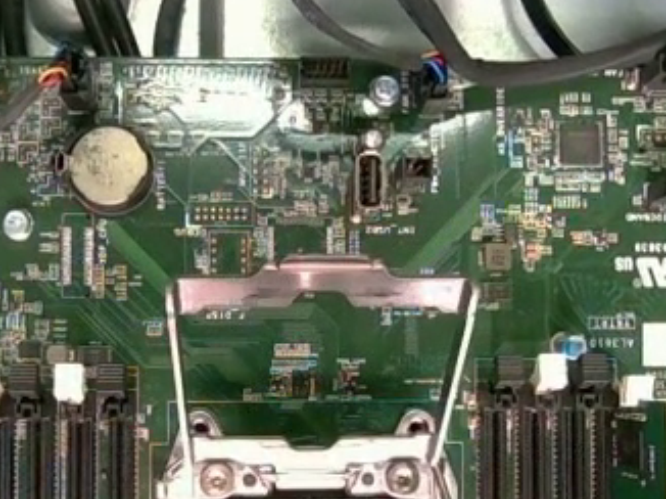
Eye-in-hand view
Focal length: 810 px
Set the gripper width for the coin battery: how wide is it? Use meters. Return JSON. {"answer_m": 0.023}
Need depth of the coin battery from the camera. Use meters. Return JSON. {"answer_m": 0.203}
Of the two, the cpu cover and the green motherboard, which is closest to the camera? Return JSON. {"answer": "cpu cover"}
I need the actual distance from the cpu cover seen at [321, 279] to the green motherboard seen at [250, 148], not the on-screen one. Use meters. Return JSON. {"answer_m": 0.071}
